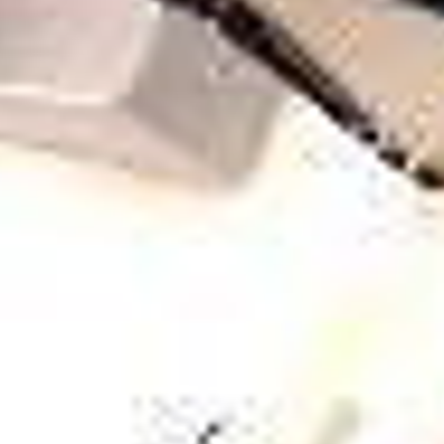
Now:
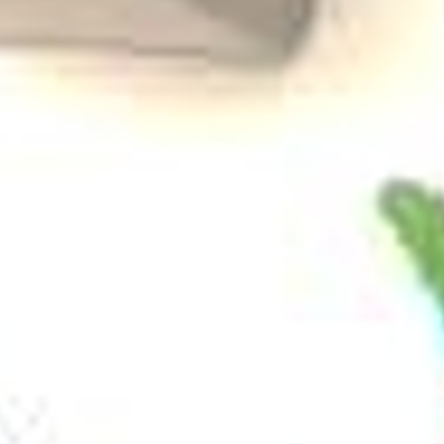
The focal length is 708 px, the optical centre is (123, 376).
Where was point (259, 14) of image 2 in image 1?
[225, 156]
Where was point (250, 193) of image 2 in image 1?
[201, 290]
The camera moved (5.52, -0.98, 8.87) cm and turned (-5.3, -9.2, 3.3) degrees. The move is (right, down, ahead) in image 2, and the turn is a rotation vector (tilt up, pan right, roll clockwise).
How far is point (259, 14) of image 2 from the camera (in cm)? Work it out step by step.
Match in image 1: (225, 156)
Lens distortion: too large to triangulate
Depth by eye ≈ 30.1 cm
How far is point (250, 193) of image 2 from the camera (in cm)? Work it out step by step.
Match in image 1: (201, 290)
Lens distortion: too large to triangulate
Depth by eye ≈ 36.3 cm
